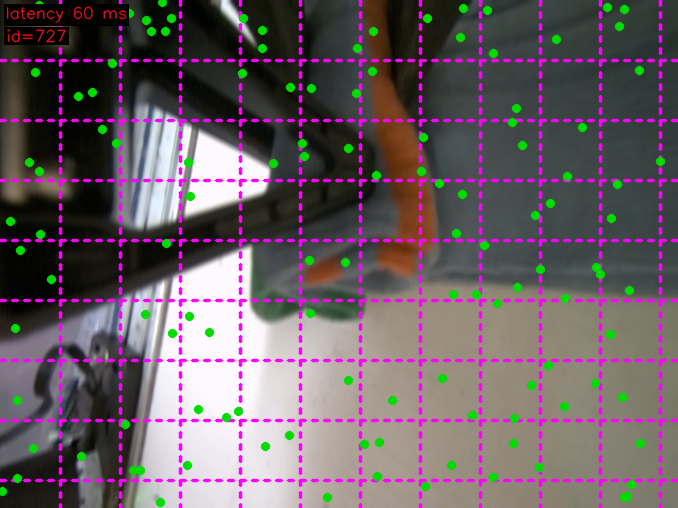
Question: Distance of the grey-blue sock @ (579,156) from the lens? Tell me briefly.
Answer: 0.072 m, roughly.

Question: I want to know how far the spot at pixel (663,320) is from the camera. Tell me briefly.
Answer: It's roughly 0.062 m from the lens.

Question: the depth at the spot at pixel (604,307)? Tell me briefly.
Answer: It's about 0.068 m away.

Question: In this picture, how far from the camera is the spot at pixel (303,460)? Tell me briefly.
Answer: Approximately 0.116 m.

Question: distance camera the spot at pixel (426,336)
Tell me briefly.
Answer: 0.093 m.

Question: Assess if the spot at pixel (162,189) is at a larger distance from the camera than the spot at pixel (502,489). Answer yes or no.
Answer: yes

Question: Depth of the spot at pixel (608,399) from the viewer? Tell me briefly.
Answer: Somewhere near 0.066 m.

